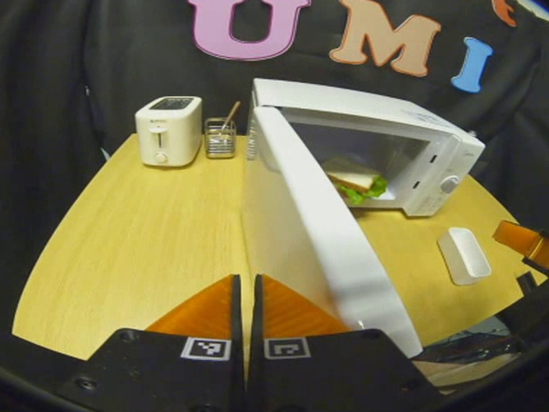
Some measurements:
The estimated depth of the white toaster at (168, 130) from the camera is 0.517m.
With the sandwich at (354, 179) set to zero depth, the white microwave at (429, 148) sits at -0.083m.
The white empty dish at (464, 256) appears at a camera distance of 0.381m.
